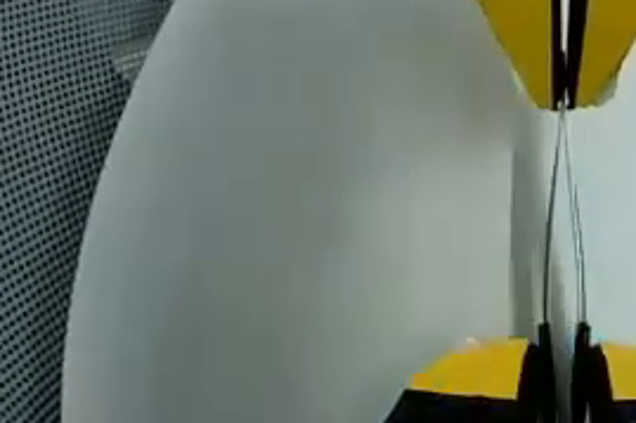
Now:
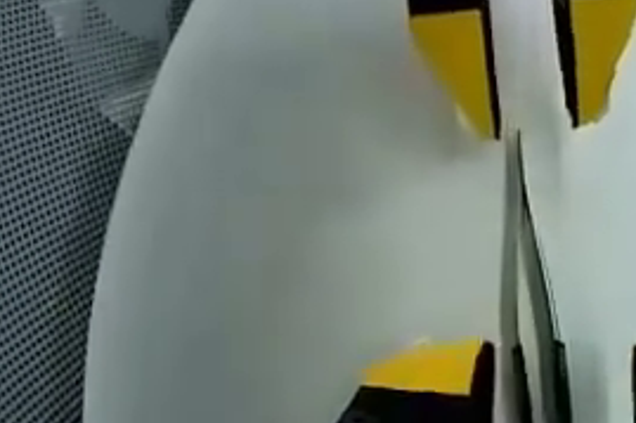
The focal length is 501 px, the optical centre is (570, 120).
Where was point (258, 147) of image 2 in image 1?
[268, 95]
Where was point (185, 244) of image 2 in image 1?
[182, 196]
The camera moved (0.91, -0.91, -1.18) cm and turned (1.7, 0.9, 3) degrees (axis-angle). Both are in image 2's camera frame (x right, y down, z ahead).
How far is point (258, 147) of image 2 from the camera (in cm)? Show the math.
Same point in image 1: (268, 95)
Lens distortion: too large to triangulate
Depth: about 16.6 cm
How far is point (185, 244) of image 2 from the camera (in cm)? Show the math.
Same point in image 1: (182, 196)
Lens distortion: too large to triangulate
Depth: about 13.9 cm
